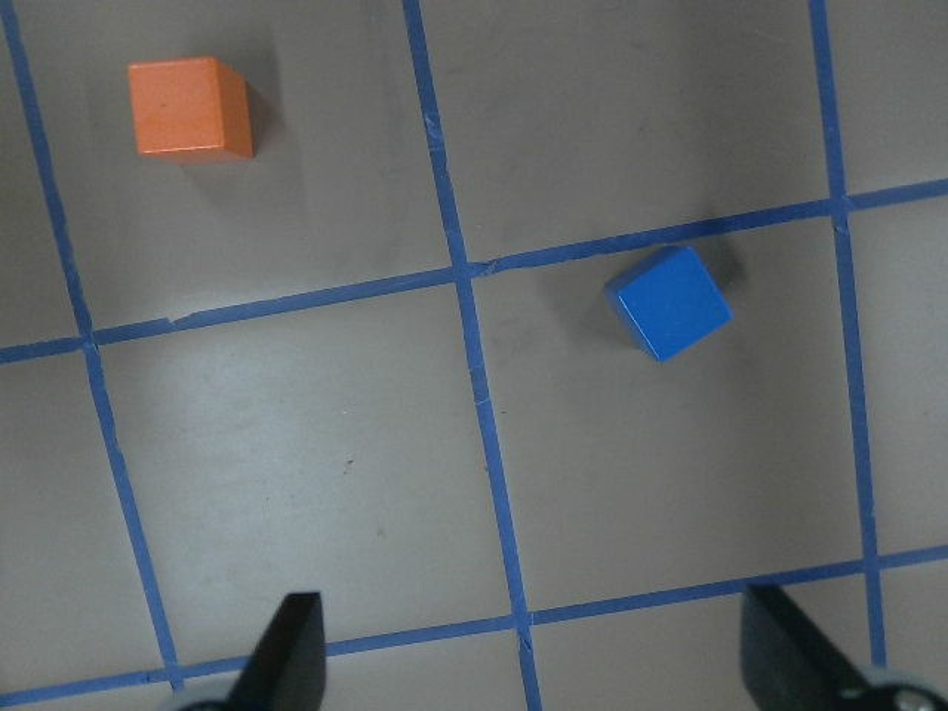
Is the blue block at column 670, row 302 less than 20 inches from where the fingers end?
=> yes
